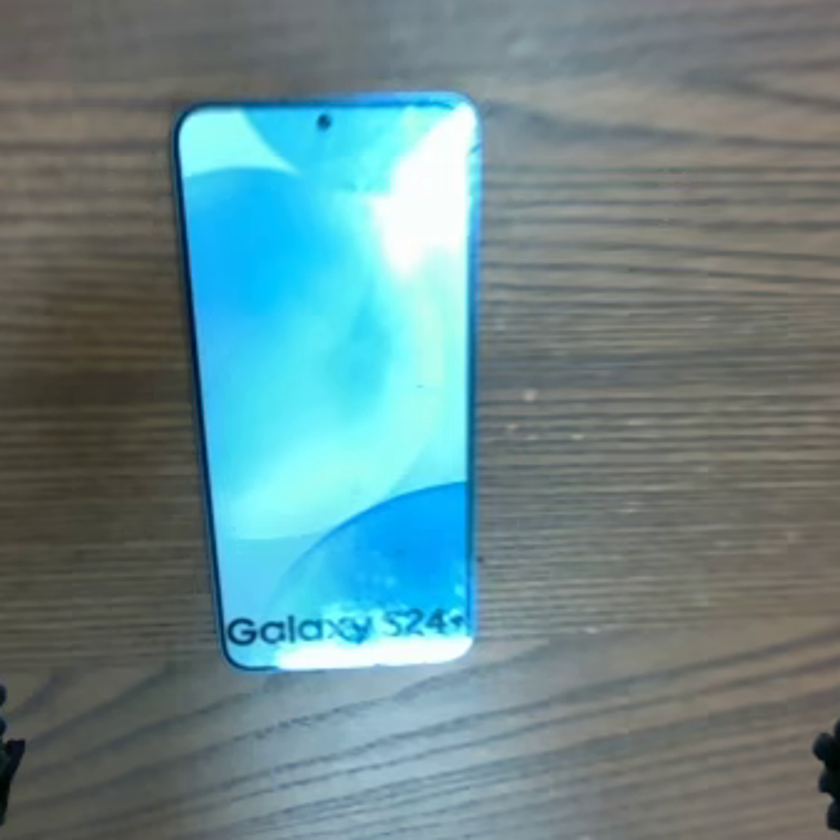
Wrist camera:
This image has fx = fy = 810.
Which direction, left or right, aligns the end effector with the phone at x=329, y=381? Use a full sentence. Relative to the end effector, the phone at x=329, y=381 falls on the left.
Along the gripper's pointing direction, would the phone at x=329, y=381 lie beyond a 10 inches advance? No.
